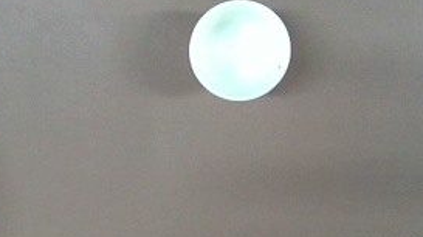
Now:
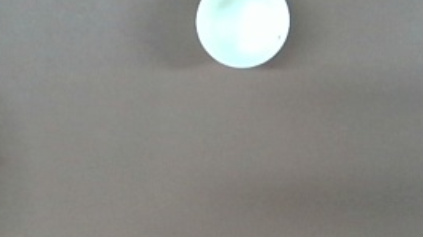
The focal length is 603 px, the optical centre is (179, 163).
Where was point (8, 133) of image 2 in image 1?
out of view
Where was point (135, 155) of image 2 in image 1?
[126, 187]
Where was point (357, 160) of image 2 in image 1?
[363, 191]
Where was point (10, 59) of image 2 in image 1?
out of view
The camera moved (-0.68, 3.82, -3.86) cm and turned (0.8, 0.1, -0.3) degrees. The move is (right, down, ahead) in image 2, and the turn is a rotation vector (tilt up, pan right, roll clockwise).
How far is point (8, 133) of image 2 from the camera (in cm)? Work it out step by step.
In image 1: out of view, so can't triangulate
Depth ~ 60.5 cm
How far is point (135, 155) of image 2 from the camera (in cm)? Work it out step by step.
In image 1: (126, 187)
Lens distortion: small
Without the rotation = (126, 187) rotated by (-0.8, -0.1, 0.3) degrees = (125, 195)
Disparity in y = 195 - 155 = 40 px
Pixels from centre = 195 - 163 = 32 px
Depth = (focal length * move down - pixels from centre * move ahead) / disparity = (603 * 3.82 - 32 * (-3.86)) / 40 = (2303.46 - (-123.52)) / 40 = 2426.98 / 40 = 60.7 cm
